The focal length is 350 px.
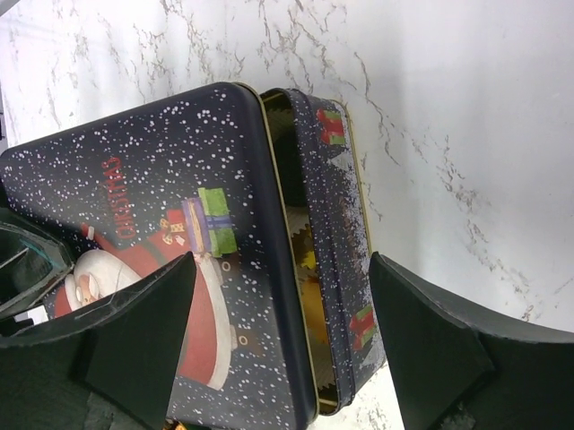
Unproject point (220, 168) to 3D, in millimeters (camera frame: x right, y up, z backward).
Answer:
(-27, 20, -147)

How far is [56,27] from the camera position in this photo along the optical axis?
1.466 ft

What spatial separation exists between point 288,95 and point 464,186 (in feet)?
0.325

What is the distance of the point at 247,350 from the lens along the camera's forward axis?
16.0 centimetres

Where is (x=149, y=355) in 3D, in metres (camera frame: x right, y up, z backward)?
(-0.039, -0.040, -0.100)

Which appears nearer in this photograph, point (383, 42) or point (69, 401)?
point (69, 401)

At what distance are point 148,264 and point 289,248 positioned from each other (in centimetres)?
7.4

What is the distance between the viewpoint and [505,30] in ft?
0.516

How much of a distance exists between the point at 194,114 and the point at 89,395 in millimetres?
110

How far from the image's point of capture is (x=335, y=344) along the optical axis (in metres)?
0.171

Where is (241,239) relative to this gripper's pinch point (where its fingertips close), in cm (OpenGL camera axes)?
(-1.7, 1.1, 0.0)

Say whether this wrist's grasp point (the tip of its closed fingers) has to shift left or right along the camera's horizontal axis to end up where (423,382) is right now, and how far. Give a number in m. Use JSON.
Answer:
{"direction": "right", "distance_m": 0.039}

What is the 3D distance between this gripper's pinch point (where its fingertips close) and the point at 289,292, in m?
0.013

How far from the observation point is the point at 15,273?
0.199 metres

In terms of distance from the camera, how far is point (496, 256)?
170 mm

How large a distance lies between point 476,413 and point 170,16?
1.126 ft

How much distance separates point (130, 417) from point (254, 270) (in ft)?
0.238

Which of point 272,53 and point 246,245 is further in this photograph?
point 272,53

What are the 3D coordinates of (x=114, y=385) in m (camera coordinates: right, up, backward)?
(-0.040, -0.039, -0.080)

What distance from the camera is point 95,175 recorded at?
0.578ft

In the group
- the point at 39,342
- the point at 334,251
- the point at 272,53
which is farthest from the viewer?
the point at 272,53

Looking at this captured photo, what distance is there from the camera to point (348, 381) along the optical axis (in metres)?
0.176

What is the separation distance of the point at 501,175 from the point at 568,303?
6.4 centimetres

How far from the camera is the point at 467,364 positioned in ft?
0.234

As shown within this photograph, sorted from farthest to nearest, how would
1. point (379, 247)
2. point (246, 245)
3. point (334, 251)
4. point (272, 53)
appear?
point (272, 53) → point (379, 247) → point (334, 251) → point (246, 245)

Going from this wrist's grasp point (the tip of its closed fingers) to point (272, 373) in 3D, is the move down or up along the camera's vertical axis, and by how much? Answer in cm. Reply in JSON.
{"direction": "down", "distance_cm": 5.0}

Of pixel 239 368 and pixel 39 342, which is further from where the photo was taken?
pixel 239 368
